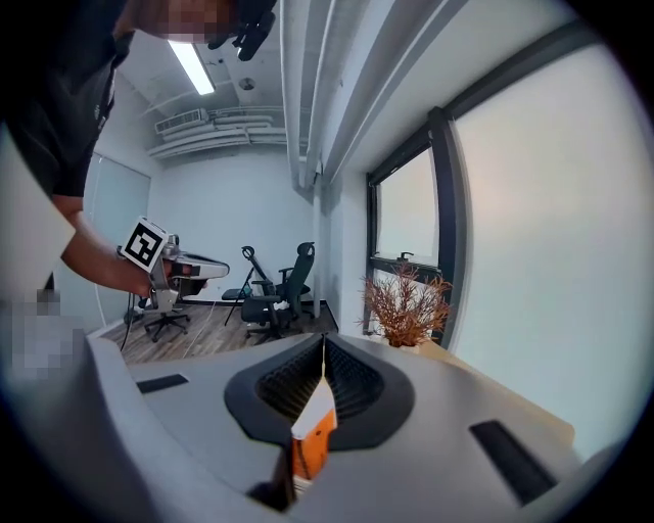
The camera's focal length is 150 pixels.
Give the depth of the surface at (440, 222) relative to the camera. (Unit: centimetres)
64.5cm
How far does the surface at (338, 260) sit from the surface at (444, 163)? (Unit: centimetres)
128.6cm
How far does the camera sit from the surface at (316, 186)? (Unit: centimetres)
196.8cm
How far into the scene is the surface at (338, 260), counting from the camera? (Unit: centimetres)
168.3cm
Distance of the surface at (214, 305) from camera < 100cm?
no
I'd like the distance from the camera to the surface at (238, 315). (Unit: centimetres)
209.3cm
